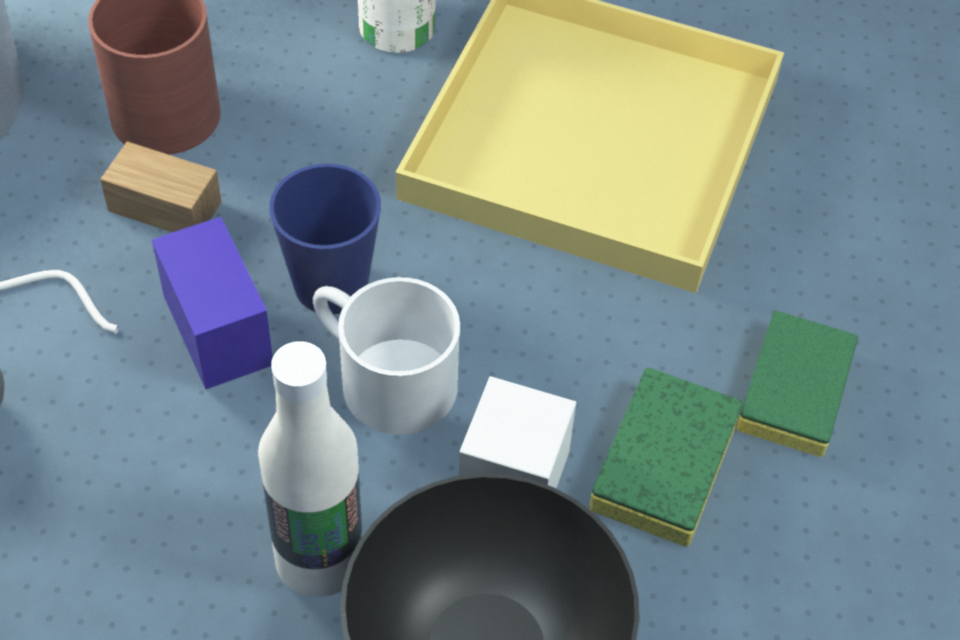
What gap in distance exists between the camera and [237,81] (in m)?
1.344

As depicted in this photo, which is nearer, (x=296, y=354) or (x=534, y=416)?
(x=296, y=354)

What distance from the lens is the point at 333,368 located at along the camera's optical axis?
3.851ft

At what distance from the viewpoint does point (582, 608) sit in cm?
104.3

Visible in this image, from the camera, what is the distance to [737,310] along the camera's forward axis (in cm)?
121.7

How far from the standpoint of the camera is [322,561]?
1.024 metres

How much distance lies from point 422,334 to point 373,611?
23.4 centimetres

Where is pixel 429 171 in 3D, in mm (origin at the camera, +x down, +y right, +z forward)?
(-120, -41, 1287)

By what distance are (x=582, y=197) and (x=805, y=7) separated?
1.020 ft

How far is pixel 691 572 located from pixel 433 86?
1.606 feet

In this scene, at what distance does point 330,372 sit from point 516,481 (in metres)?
0.197

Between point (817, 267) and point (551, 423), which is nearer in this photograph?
point (551, 423)

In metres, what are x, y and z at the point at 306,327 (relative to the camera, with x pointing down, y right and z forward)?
(0.006, -0.130, 1.195)

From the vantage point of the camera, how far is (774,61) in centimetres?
134.3

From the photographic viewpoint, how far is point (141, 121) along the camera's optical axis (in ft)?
4.139

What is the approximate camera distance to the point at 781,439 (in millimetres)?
1139

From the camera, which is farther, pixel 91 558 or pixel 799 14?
pixel 799 14
